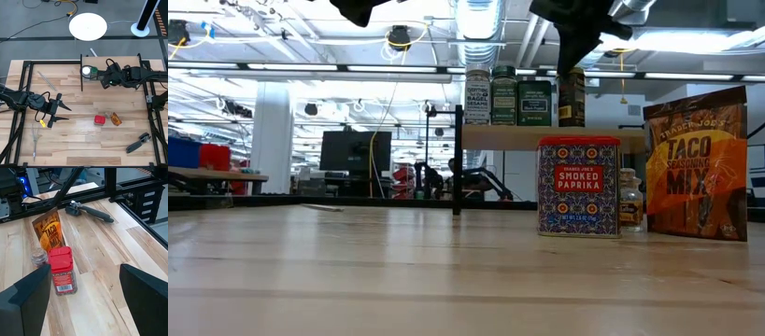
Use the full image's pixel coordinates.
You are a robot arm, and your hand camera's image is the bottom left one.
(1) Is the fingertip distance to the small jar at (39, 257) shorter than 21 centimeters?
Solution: Nope.
